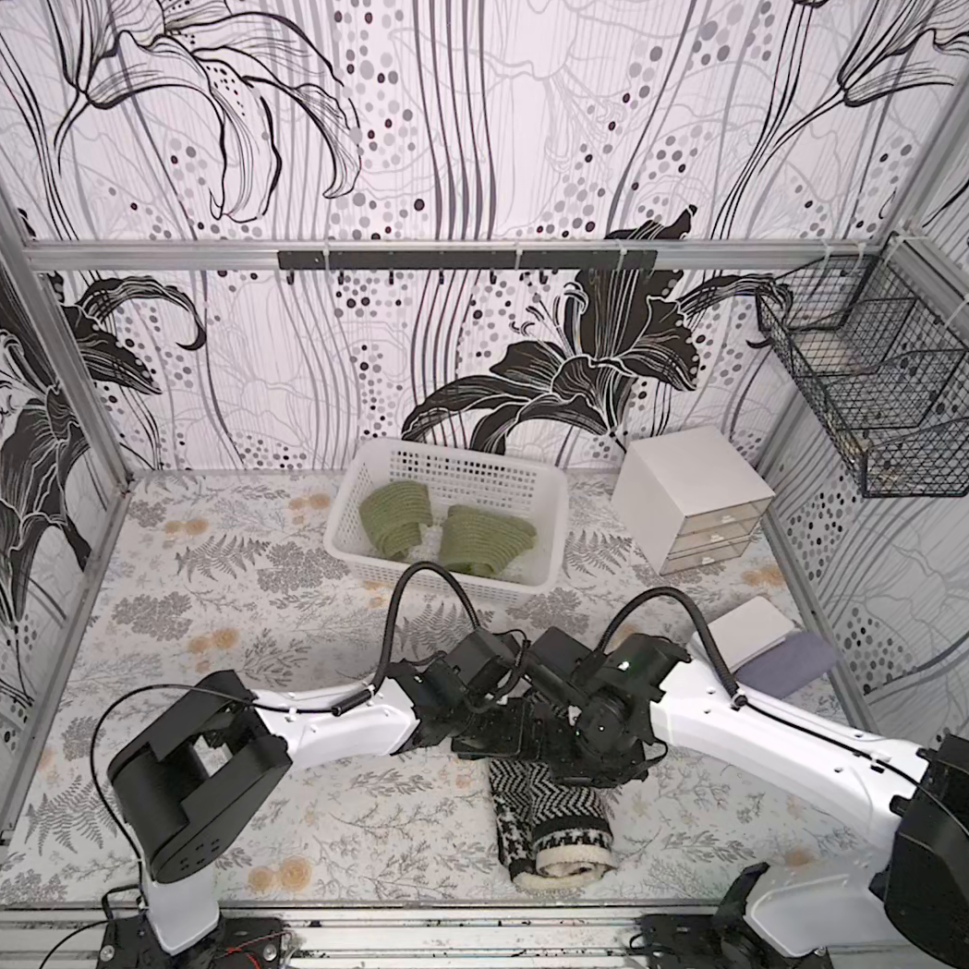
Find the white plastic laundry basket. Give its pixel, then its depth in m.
(499, 521), 1.053 m
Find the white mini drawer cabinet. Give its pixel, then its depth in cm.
(689, 499), 99.9 cm
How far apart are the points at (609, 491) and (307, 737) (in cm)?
83.8
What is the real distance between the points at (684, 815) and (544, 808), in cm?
21.5
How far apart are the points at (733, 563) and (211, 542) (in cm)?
86.8
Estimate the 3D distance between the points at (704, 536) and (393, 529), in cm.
48.2
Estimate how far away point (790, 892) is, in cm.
59.8
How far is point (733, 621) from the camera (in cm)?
98.2
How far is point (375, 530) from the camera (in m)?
1.07
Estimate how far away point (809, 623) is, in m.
1.05
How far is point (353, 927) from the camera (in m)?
0.78
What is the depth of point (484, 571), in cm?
103.5
